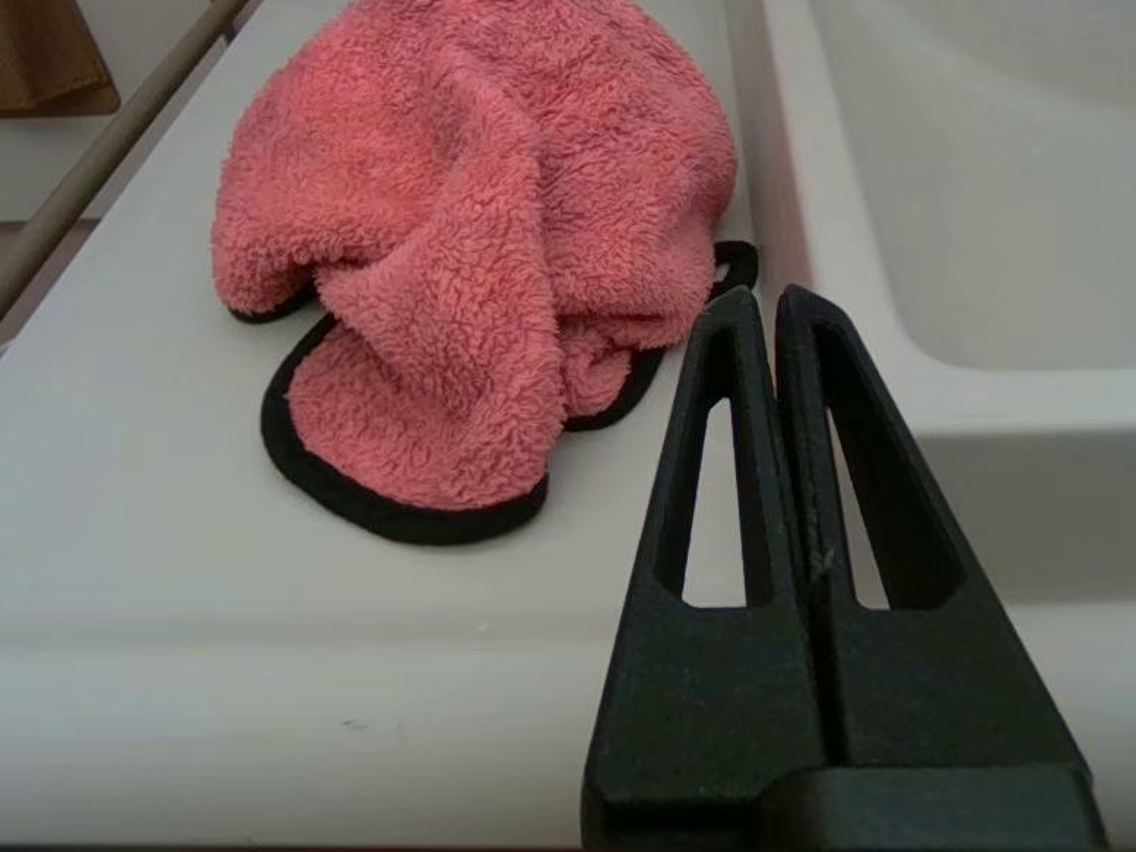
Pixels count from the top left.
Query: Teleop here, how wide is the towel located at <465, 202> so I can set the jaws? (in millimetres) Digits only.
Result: 143
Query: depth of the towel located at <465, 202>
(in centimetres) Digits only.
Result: 21.0
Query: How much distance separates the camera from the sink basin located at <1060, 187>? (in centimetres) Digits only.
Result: 42.4
